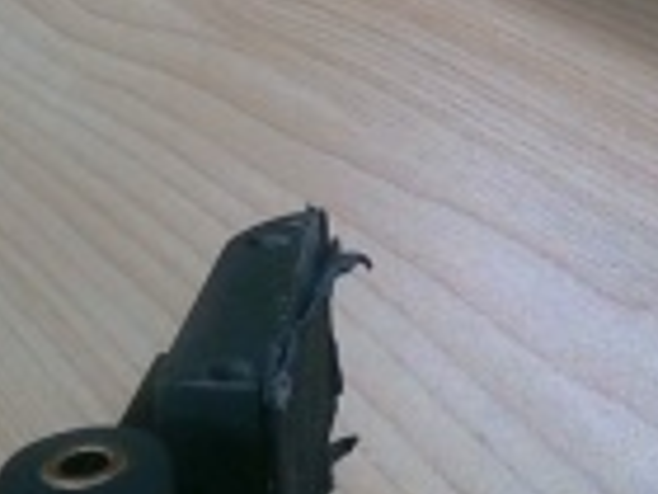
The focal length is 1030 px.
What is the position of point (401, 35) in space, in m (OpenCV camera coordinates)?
(0.016, -0.046, 0.222)

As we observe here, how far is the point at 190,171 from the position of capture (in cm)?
22.5

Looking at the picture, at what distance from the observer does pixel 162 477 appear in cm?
7.1

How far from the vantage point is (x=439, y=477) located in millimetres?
166

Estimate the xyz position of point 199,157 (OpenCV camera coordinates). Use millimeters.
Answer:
(-27, -19, 226)

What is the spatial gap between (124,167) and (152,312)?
41 millimetres

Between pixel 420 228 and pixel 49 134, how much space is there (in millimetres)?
103

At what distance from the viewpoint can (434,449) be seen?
0.169 m

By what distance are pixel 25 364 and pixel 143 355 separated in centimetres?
2.7

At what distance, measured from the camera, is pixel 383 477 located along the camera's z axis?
0.170m

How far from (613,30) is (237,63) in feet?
0.282

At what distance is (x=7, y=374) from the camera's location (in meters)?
0.215

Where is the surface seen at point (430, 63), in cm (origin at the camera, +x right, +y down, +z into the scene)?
(2.2, -3.9, 21.4)

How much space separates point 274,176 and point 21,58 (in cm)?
9.3

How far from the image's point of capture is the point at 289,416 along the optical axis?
0.077m

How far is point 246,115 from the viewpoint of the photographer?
22.7cm

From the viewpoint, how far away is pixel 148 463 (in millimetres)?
72

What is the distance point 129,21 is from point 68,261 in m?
0.069
